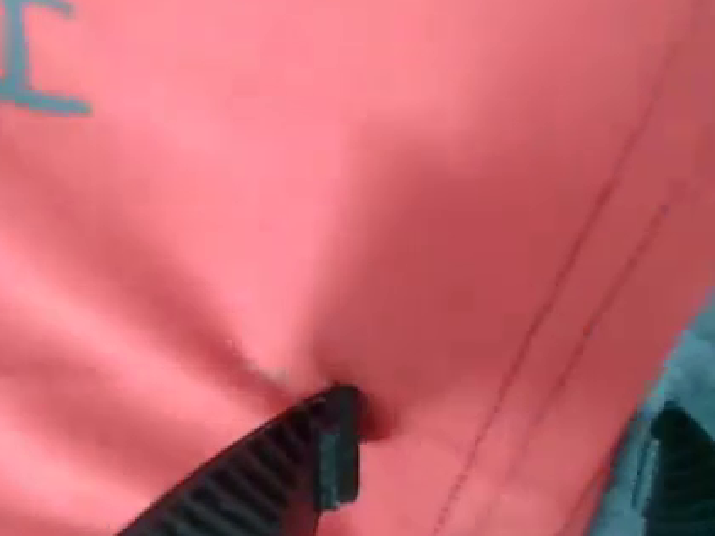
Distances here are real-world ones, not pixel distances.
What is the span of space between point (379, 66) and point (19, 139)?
54 millimetres

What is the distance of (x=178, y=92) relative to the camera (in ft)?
0.349

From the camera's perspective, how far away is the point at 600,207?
0.101m

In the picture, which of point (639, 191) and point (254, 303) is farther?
point (254, 303)

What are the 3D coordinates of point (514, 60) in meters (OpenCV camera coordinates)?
(0.019, -0.026, 0.094)

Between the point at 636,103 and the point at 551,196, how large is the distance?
0.016 metres

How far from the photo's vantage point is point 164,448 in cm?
13.3

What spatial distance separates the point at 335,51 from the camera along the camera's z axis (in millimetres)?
98

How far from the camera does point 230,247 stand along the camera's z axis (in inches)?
4.56

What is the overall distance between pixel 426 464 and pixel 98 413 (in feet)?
0.184

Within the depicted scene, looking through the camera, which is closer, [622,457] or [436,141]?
[436,141]

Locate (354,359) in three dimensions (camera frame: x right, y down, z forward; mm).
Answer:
(-1, 14, 120)

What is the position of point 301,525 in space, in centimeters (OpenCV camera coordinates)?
(-0.8, 3.6, 10.8)

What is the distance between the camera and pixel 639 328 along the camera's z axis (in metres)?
0.108

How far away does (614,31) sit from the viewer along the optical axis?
0.090 m

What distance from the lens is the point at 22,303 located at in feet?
0.410

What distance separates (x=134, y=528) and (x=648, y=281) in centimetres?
7.5

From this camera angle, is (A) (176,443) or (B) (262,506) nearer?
(B) (262,506)

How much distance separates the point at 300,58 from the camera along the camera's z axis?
100mm

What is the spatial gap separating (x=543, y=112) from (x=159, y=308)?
0.066m

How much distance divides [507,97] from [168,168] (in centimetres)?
4.9
